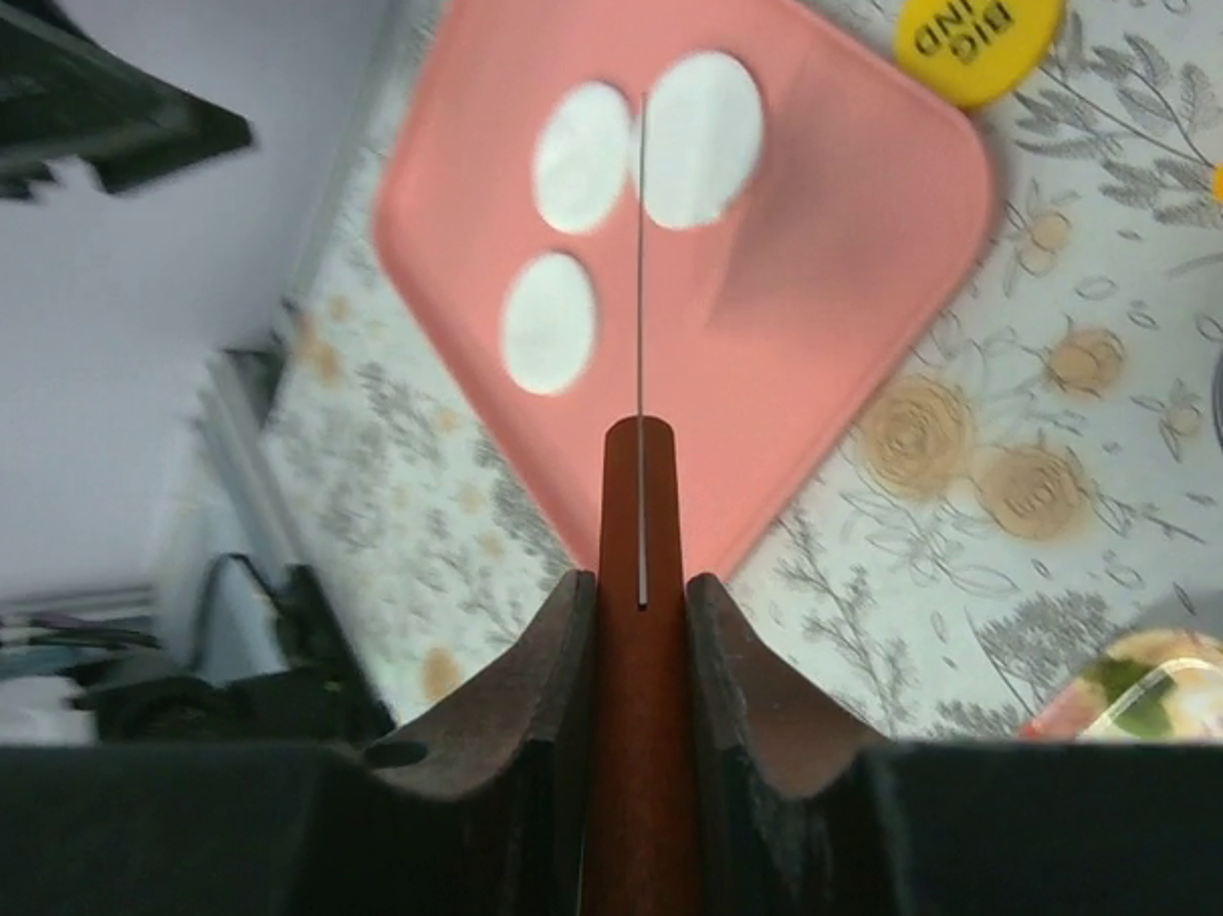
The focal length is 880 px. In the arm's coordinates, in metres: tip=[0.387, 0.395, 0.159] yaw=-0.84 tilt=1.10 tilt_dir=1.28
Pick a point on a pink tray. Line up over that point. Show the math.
Pink tray: at (798, 293)
Spot straight below the gripper: (1020, 535)
Gap right in the picture ≈ -0.072 m
Gap up in the picture ≈ 0.080 m
Picture right, in the arm's axes = (cos(yaw), sin(yaw)) = (cos(-0.84), sin(-0.84)) = (0.667, -0.745)
Picture up, in the arm's axes = (-sin(yaw), cos(yaw)) = (0.745, 0.667)
Move = gap right × picture right + gap up × picture up = -0.072 × (0.667, -0.745) + 0.080 × (0.745, 0.667) = (0.012, 0.107) m
Goal = tip + move = (0.387, 0.395) + (0.012, 0.107) = (0.399, 0.502) m
Length of the move = √(0.012² + 0.107²) = 0.108 m
Lined up already (within 0.02 m)? 0.108 ≥ 0.02, so no
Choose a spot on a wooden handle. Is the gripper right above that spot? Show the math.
Wooden handle: at (642, 872)
Spot straight below the gripper: (1020, 535)
Gap right in the picture ≈ 0.040 m (as if seen from straight overhead; perspective puts the point's pixel left of the landing spot)
Gap up in the picture ≈ -0.023 m
Picture right, in the arm's axes = (cos(yaw), sin(yaw)) = (cos(-0.84), sin(-0.84)) = (0.667, -0.745)
Picture up, in the arm's axes = (-sin(yaw), cos(yaw)) = (0.745, 0.667)
Move = gap right × picture right + gap up × picture up = 0.040 × (0.667, -0.745) + (-0.023) × (0.745, 0.667) = (0.010, -0.045) m
Goal = tip + move = (0.387, 0.395) + (0.010, -0.045) = (0.397, 0.350) m
Length of the move = √(0.010² + (-0.045)²) = 0.046 m
Lined up (within 0.02 m)? 0.046 ≥ 0.02, so no
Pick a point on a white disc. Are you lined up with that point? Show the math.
White disc: at (547, 303)
Spot straight below the gripper: (1020, 535)
Gap right in the picture ≈ -0.203 m
Gap up in the picture ≈ 0.094 m
Picture right, in the arm's axes = (cos(yaw), sin(yaw)) = (cos(-0.84), sin(-0.84)) = (0.667, -0.745)
Picture up, in the arm's axes = (-sin(yaw), cos(yaw)) = (0.745, 0.667)
Move = gap right × picture right + gap up × picture up = -0.203 × (0.667, -0.745) + 0.094 × (0.745, 0.667) = (-0.065, 0.214) m
Goal = tip + move = (0.387, 0.395) + (-0.065, 0.214) = (0.322, 0.609) m
Length of the move = √((-0.065)² + 0.214²) = 0.224 m
Lined up (within 0.02 m)? 0.224 ≥ 0.02, so no
